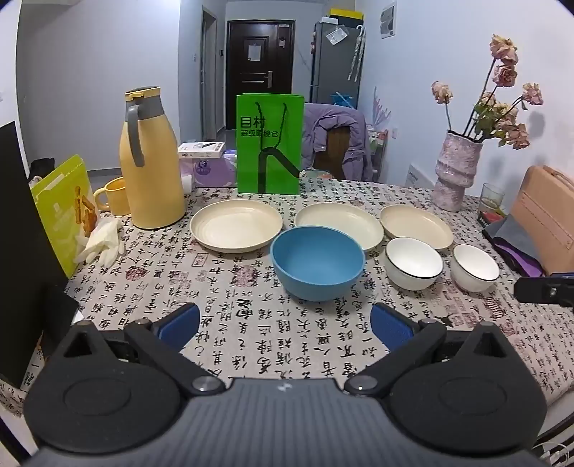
Q: Want the yellow mug closer to the image centre? Push it from which side, right or left?
A: left
Q: If this photo were cropped to just its left half, would most of the yellow jug survive the crop?
A: yes
Q: If this photo were cut into a left photo and a right photo, which one, left or right, would the yellow mug mostly fit into?
A: left
Q: Suppose another picture is butted against this photo's right edge. Is the yellow jug nearer that shared border than the opposite edge?
A: no
